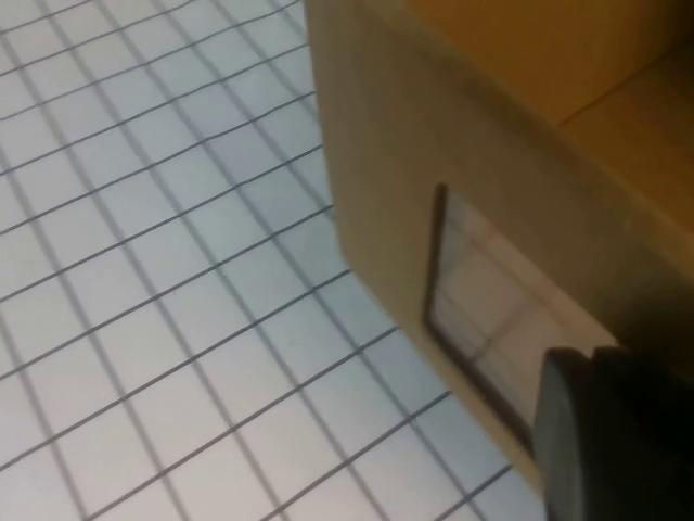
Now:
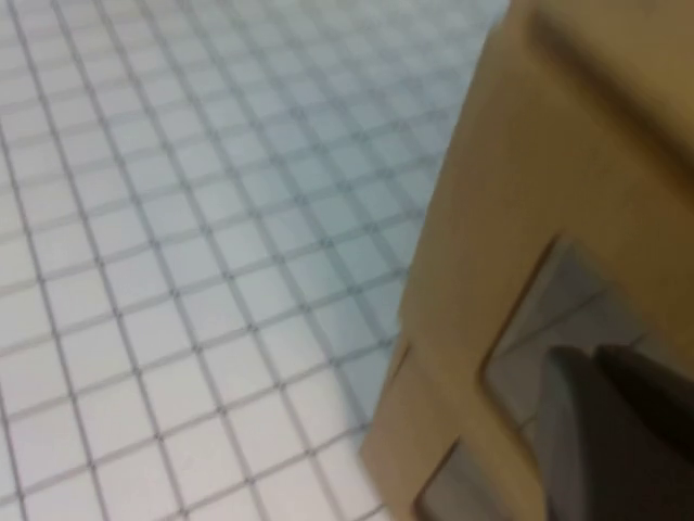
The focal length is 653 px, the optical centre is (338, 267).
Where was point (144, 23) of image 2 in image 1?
out of view
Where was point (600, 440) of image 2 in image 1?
on the gripper
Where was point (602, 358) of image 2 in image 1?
on the gripper
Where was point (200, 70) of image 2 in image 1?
out of view
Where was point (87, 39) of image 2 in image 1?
out of view
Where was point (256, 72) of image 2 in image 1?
out of view
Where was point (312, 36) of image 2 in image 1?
out of view
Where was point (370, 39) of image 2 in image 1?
out of view
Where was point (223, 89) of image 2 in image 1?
out of view
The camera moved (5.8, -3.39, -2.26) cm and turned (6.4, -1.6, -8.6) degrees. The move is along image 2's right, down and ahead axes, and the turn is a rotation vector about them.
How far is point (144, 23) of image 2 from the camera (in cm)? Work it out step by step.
In image 1: out of view, so can't triangulate
Depth ≈ 68.7 cm
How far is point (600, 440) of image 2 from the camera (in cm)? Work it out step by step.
In image 1: it moves with the camera, so can't triangulate
Depth ≈ 8.3 cm
